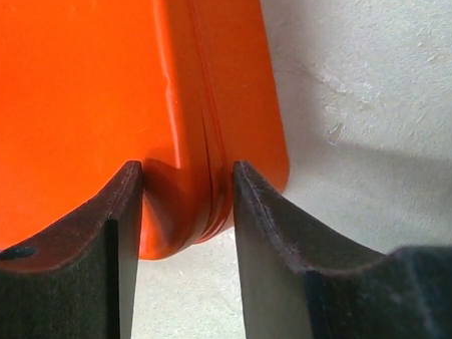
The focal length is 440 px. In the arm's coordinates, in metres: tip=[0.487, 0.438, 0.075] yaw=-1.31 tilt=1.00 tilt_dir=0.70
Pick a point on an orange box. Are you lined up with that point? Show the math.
Orange box: pixel (95, 66)
Where the gripper would land if it went straight down: (189, 168)
Offset right in the picture ≈ -0.034 m
Offset up in the picture ≈ 0.036 m
Picture right, in the arm's axes = (cos(yaw), sin(yaw)) = (cos(-1.31), sin(-1.31)) = (0.258, -0.966)
Picture up, in the arm's axes = (-sin(yaw), cos(yaw)) = (0.966, 0.258)
Move = offset right × picture right + offset up × picture up = -0.034 × (0.258, -0.966) + 0.036 × (0.966, 0.258) = (0.026, 0.042) m
New position = tip + move = (0.487, 0.438) + (0.026, 0.042) = (0.513, 0.480) m
Distance to move = √(0.026² + 0.042²) = 0.049 m
Lined up (within 0.02 m)? 0.049 ≥ 0.02, so no
